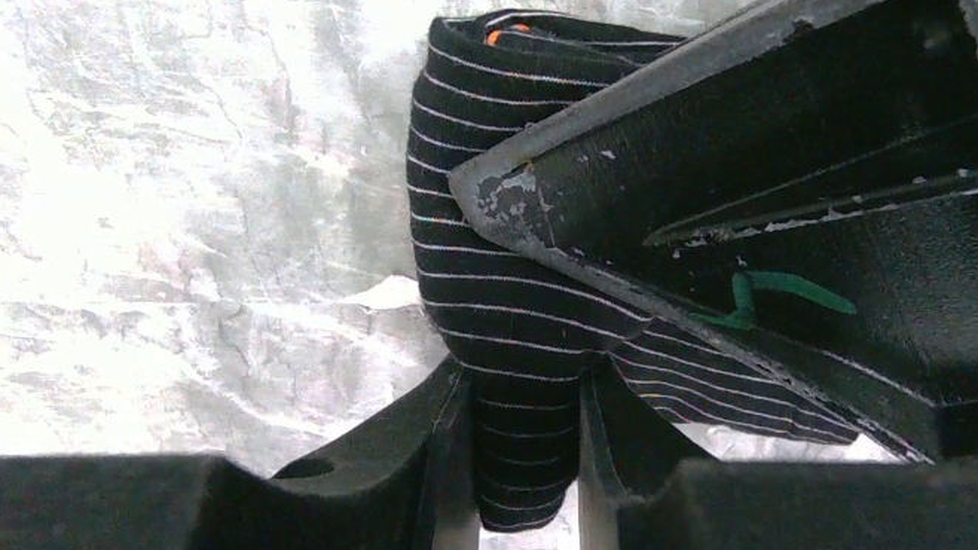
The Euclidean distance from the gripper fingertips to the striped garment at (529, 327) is 34 mm.
